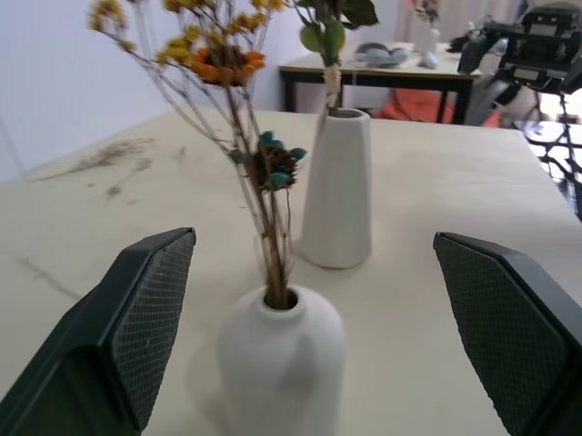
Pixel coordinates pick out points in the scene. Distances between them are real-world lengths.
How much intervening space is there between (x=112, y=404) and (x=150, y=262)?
0.088ft

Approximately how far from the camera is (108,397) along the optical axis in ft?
0.203

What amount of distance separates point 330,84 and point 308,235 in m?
0.137

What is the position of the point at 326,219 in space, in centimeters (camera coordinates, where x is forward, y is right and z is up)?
(32.6, 3.1, 0.1)

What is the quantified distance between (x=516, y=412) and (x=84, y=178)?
2.051ft

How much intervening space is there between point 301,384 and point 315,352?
1.6 centimetres

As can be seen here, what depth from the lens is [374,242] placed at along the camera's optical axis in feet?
1.288

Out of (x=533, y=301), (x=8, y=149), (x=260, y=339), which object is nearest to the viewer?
(x=533, y=301)

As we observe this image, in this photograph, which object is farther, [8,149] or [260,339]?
[8,149]

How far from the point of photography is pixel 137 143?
68.5 cm

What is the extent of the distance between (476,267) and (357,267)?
0.911 feet

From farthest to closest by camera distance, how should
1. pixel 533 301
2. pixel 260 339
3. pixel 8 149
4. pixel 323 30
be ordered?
pixel 8 149
pixel 323 30
pixel 260 339
pixel 533 301

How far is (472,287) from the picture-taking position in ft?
0.277

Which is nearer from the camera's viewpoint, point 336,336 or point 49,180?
point 336,336

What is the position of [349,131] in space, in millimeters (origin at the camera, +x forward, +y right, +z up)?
(297, 48, 74)

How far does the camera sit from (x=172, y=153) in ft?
2.082

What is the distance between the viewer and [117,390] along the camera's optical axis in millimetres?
62

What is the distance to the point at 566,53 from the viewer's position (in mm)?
296

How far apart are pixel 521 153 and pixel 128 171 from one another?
0.673 m

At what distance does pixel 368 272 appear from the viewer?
35.3 cm

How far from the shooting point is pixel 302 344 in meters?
0.172

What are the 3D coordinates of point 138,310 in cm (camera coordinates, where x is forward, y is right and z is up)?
(6.6, -2.9, -1.7)

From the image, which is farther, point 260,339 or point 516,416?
point 260,339
